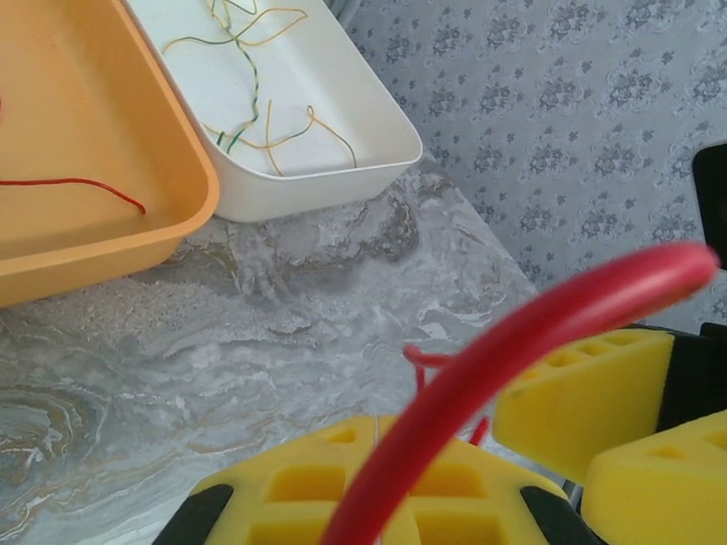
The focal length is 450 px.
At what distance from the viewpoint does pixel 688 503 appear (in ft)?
0.252

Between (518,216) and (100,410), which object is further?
(518,216)

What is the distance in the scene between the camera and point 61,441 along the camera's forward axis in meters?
0.244

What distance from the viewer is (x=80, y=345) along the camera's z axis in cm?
27.4

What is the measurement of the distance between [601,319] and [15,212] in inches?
14.00

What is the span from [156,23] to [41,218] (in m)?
0.278

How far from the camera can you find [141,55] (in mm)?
324

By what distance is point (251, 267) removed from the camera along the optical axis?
375 millimetres

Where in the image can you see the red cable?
(500, 352)

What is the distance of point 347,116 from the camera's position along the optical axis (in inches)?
21.14

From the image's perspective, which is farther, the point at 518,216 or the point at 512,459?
the point at 518,216

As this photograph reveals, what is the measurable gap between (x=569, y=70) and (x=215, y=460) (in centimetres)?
59.9

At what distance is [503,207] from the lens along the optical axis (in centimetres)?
68.5

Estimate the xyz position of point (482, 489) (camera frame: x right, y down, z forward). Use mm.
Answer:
(16, 31, 63)

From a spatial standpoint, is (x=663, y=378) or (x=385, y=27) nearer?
(x=663, y=378)

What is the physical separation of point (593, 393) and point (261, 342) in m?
0.262

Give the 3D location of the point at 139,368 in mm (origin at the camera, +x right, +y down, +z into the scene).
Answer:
(-148, 61, 286)

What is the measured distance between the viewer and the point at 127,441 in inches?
10.30
